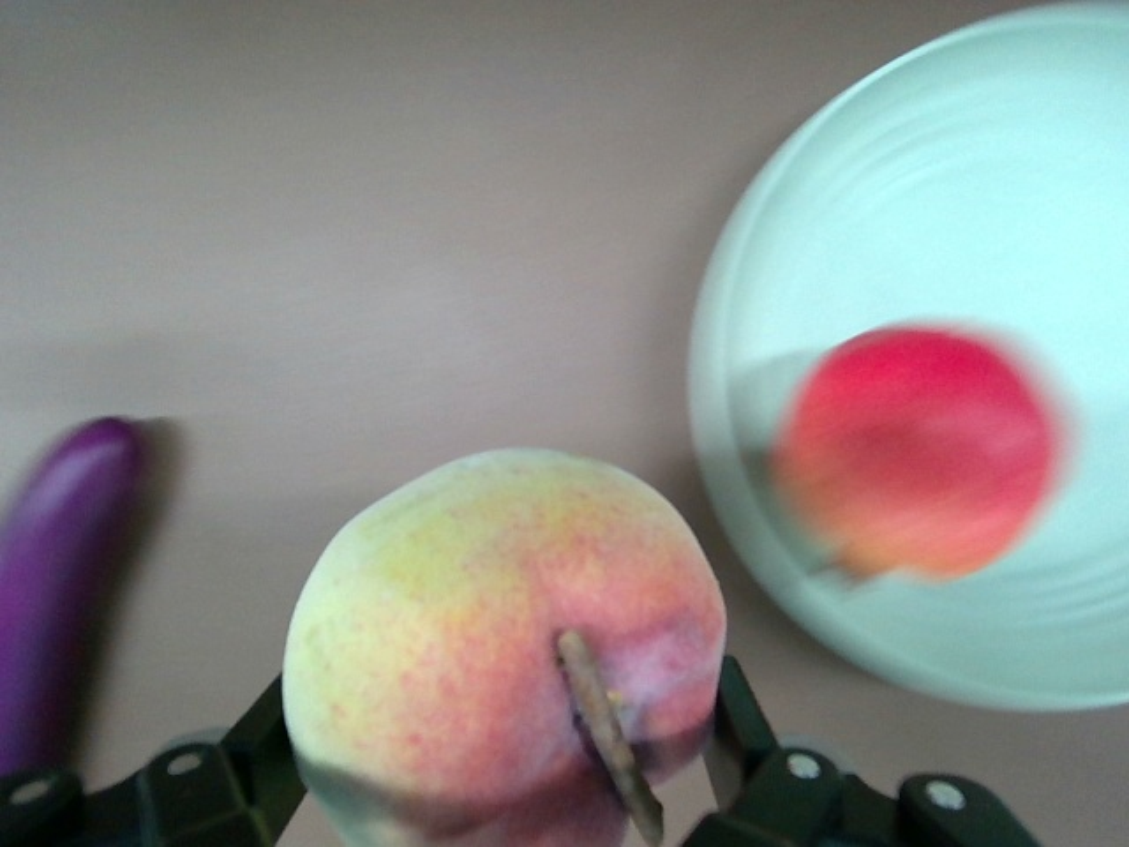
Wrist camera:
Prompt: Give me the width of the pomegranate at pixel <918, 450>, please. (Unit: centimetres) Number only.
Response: 7.4

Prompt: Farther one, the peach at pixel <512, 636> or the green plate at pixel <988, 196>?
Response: green plate

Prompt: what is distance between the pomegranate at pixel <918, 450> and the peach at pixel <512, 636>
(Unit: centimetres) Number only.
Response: 13.9

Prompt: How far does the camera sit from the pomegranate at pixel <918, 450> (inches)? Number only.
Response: 7.4

